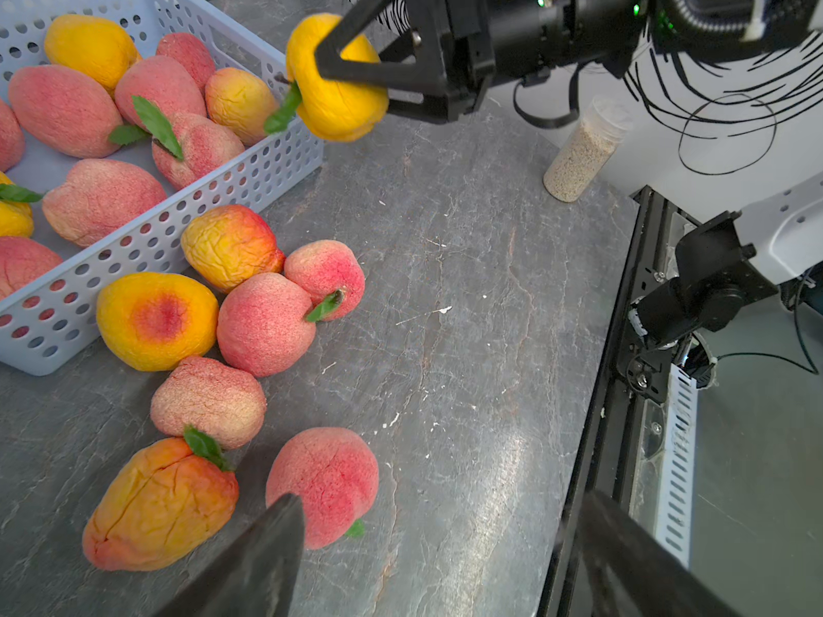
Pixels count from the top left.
Query: to reach the orange peach at (159,508) do the jaws go right? Write 1 for yes and 0 for no.
Result: 0
Query: What's the horizontal offset of the pink peach at (324,469) from the tool tip in this view? Tell me briefly.
Result: Roughly 7.1 cm left.
Query: Along the line the hand is pointing, how far ahead of the fingertips does the pink peach at (324,469) lie? Tell me briefly.
Result: Looks like 8.6 cm.
Query: Vertical misalignment, gripper frame, to the orange peach at (159,508): how much and which way? Answer in a sentence.
Result: Go 9.2 cm down.
